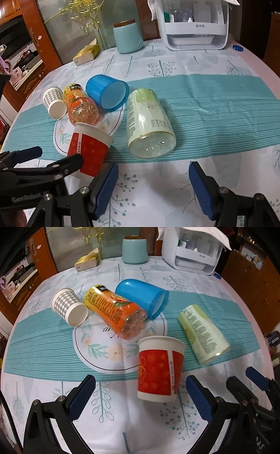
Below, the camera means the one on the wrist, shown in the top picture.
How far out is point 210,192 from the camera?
66 millimetres

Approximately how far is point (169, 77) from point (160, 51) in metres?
0.20

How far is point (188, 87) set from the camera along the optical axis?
0.29 m

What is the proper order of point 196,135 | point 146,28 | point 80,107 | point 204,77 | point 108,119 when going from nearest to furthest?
1. point 196,135
2. point 80,107
3. point 108,119
4. point 204,77
5. point 146,28

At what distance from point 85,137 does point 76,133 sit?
0.056ft

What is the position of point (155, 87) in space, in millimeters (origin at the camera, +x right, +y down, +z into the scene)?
(35, -62, 313)

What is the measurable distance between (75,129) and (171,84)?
231mm

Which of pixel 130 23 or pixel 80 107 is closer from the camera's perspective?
pixel 80 107

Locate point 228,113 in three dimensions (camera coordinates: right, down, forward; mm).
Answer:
(168, -3, 217)

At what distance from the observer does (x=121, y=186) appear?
0.577 ft

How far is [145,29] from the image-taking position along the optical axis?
59.4 centimetres

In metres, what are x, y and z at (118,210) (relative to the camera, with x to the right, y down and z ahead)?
(-0.035, 0.135, 0.151)

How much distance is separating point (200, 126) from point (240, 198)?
0.16m

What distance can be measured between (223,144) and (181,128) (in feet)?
0.26

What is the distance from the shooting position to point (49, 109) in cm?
28.4

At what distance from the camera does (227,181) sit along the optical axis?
0.14 m

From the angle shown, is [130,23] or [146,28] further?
[146,28]

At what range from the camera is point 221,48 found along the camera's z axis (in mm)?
406

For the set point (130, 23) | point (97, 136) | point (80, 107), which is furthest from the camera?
point (130, 23)

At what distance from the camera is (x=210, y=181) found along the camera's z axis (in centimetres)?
7.8

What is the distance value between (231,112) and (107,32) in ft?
2.21

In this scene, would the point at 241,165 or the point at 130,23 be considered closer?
the point at 241,165

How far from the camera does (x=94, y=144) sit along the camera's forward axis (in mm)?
177
